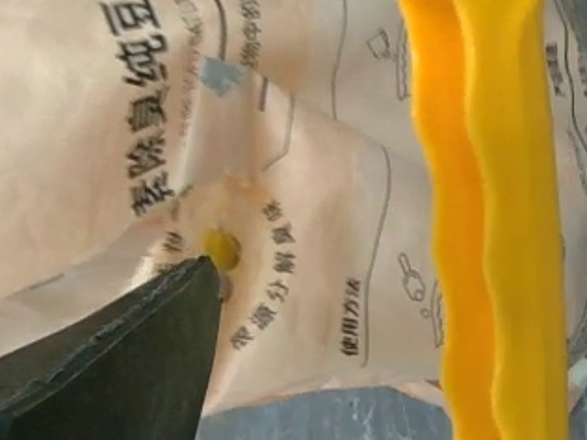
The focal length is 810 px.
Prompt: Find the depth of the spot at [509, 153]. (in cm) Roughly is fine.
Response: 15 centimetres.

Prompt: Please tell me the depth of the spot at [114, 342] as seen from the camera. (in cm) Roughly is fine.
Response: 11 centimetres.

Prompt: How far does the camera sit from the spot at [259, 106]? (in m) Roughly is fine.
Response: 0.20 metres.

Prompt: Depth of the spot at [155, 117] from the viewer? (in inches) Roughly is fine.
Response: 8 inches.

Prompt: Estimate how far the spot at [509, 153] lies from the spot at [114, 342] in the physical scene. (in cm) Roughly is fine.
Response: 8 centimetres.

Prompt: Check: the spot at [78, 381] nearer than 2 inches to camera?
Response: Nope.

